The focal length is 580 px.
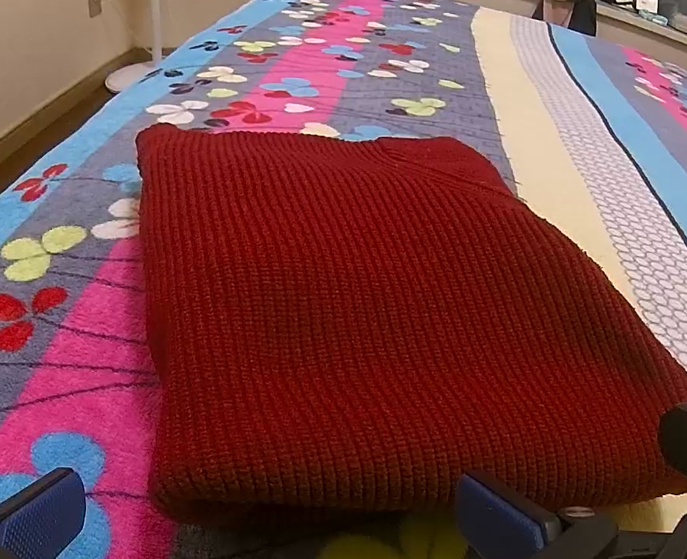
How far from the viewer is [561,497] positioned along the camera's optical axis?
0.709ft

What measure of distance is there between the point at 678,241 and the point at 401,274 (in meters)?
0.42

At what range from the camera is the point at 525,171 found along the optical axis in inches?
23.41

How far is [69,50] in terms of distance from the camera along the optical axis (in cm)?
172.5

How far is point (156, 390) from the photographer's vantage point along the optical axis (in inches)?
11.59

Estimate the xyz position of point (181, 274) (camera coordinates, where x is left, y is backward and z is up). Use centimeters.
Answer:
(7.5, -26.0, 0.3)

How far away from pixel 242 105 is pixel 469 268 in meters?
0.46

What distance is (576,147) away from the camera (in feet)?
2.26

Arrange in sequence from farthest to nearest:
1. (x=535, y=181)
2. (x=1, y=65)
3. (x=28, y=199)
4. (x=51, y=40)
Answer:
(x=51, y=40)
(x=1, y=65)
(x=535, y=181)
(x=28, y=199)

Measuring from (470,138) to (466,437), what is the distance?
0.50 m

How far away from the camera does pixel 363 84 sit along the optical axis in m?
0.76

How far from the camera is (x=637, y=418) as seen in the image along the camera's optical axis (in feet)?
0.76

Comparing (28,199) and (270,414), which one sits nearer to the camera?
(270,414)

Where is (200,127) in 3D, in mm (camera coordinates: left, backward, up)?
(149, -588, 166)

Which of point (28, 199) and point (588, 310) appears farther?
point (28, 199)

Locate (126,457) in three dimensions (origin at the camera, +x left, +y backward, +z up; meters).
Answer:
(0.106, -0.258, -0.087)

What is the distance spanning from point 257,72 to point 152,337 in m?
0.59

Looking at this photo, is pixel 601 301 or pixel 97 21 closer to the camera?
pixel 601 301

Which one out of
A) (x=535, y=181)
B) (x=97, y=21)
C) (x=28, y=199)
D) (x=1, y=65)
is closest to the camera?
(x=28, y=199)

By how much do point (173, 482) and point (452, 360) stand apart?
0.13 metres

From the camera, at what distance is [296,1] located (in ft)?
4.01

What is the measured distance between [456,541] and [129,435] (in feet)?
0.56

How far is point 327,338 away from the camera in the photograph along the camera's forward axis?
0.24m
